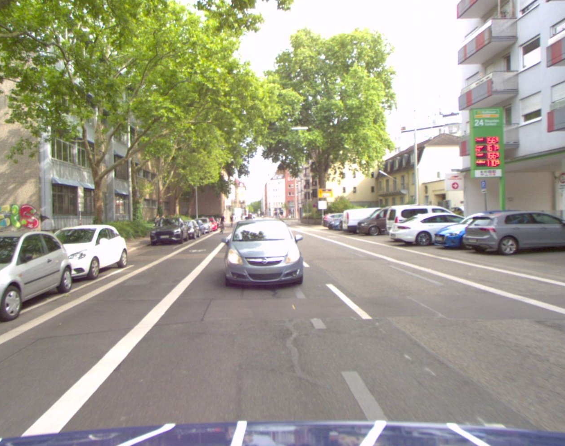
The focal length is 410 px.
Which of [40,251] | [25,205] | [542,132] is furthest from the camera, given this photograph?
[25,205]

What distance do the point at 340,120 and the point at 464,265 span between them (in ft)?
169

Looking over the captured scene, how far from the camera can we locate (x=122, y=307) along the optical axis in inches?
297

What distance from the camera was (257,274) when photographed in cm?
871

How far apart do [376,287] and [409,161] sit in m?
57.7

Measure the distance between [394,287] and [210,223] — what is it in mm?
31637

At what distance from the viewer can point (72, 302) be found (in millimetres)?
8301

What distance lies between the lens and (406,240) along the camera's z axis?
19.2 metres

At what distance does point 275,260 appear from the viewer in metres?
8.90

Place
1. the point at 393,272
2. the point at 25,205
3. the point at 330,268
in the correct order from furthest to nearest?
the point at 25,205, the point at 330,268, the point at 393,272

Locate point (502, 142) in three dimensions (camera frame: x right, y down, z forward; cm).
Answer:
(1027, -383, 2057)

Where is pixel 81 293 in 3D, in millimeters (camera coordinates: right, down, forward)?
(-4773, 1674, 9217)

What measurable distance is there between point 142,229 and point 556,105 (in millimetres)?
25380

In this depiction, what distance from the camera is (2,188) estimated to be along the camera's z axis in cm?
2460

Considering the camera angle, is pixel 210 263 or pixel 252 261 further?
pixel 210 263

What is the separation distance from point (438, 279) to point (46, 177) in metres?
24.4

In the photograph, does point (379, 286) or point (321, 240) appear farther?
point (321, 240)

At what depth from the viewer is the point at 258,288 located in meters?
9.12

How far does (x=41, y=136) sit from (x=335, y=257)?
1792 cm

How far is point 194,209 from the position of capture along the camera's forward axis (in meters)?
74.1

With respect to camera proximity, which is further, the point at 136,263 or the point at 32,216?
the point at 32,216

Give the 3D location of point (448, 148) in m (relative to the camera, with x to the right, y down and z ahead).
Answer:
(22.53, -10.39, 59.31)

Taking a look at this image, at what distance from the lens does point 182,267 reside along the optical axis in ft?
43.5
